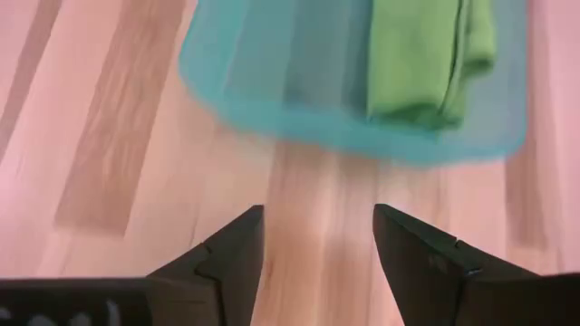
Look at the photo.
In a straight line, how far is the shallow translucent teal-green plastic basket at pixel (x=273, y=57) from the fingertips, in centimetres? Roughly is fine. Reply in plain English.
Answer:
Right now, the shallow translucent teal-green plastic basket at pixel (x=273, y=57) is 16 centimetres from the gripper tips.
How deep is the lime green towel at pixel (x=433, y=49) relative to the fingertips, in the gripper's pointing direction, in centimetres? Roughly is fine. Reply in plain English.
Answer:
The forward offset of the lime green towel at pixel (x=433, y=49) from the gripper's fingertips along the approach axis is 12 centimetres.
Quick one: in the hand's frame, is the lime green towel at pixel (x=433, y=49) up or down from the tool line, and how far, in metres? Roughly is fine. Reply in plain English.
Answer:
The TCP, moving up or down in the gripper frame to center on the lime green towel at pixel (x=433, y=49), needs to go 0.06 metres up.
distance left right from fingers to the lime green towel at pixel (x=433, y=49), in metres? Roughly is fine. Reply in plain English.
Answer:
The lateral offset of the lime green towel at pixel (x=433, y=49) from the gripper fingertips is 0.08 metres to the right.
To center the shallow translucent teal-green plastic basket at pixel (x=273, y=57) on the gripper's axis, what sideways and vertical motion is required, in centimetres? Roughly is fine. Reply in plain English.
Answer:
The in-plane displacement from the gripper axis to the shallow translucent teal-green plastic basket at pixel (x=273, y=57) amounts to 3 centimetres to the left and 5 centimetres up.
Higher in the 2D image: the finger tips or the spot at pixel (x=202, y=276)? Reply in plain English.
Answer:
The finger tips are higher in the 2D image.
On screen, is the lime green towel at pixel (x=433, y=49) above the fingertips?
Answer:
Yes.
